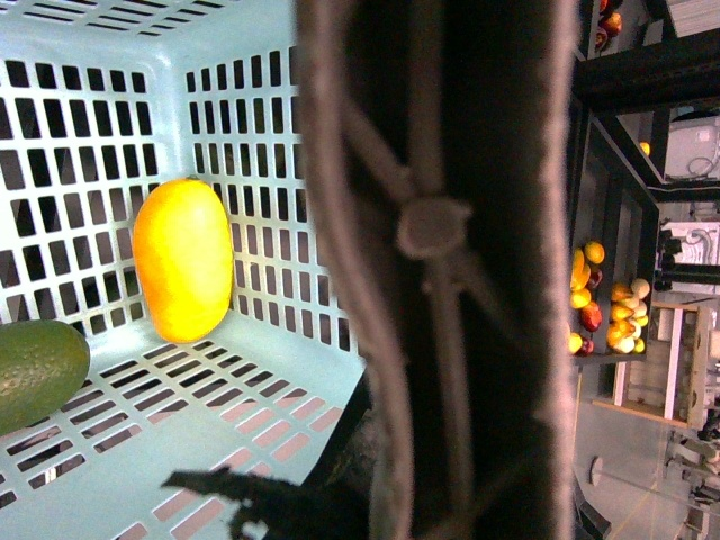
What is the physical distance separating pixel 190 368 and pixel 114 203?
0.403 feet

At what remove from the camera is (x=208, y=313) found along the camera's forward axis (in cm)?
32.3

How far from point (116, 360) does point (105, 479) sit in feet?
0.34

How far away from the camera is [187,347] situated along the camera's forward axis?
334 mm

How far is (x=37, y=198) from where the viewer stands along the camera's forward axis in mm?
262

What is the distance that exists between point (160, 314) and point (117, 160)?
10.7 centimetres

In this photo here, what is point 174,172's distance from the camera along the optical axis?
325 millimetres

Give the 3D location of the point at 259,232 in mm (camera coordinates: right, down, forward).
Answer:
(-71, -31, 319)

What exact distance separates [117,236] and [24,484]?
155mm

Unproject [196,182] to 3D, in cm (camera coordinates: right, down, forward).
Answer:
(-11.4, -6.6, 31.4)

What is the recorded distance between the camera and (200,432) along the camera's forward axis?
0.844 ft

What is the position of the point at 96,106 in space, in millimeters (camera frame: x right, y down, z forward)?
(-165, -106, 278)

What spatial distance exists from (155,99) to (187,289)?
0.434 feet

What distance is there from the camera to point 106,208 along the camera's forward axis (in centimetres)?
29.5

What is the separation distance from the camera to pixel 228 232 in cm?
33.1

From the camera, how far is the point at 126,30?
27.0 centimetres

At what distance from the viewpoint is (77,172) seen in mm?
276

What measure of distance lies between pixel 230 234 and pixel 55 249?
109mm
